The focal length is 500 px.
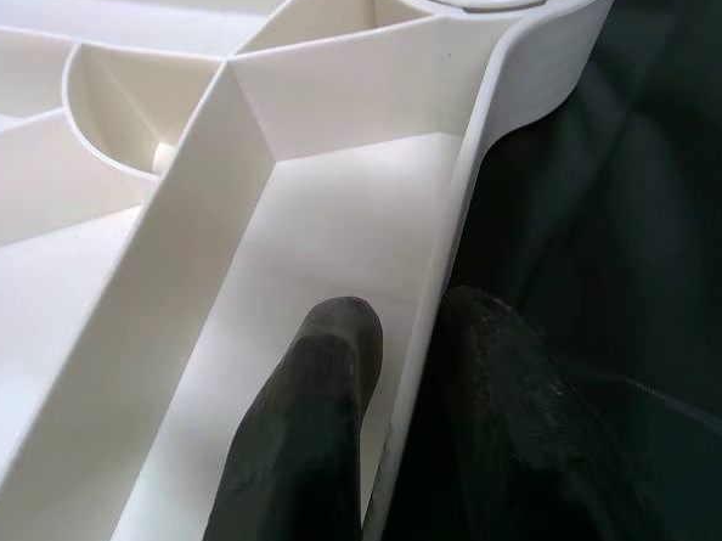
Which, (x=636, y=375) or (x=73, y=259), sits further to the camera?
(x=73, y=259)

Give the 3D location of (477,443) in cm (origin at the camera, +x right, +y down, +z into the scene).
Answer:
(1.5, 2.2, 6.4)

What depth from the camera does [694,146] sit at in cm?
11.7

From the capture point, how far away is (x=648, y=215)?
0.364 feet

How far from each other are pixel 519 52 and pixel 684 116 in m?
0.052

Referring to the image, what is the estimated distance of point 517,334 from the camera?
72mm

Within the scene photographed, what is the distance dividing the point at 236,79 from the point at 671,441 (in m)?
0.125

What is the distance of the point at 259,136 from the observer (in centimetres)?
14.0

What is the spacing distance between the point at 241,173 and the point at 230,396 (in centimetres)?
6.0

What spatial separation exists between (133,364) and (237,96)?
0.234 feet

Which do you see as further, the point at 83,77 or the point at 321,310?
the point at 83,77

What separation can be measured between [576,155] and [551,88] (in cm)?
1.8

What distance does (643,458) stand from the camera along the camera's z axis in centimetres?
9.0

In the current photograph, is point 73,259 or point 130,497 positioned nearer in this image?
point 130,497

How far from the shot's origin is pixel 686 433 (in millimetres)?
91

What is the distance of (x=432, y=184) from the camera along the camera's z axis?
0.132 metres

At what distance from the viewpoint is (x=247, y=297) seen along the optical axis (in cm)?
13.2

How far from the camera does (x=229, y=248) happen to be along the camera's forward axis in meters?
0.136

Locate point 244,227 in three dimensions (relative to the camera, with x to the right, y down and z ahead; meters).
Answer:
(-0.033, -0.012, 0.141)

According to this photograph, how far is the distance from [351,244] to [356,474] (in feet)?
0.250

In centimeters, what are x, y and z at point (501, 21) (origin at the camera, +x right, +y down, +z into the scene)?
(2.8, -4.9, 9.8)
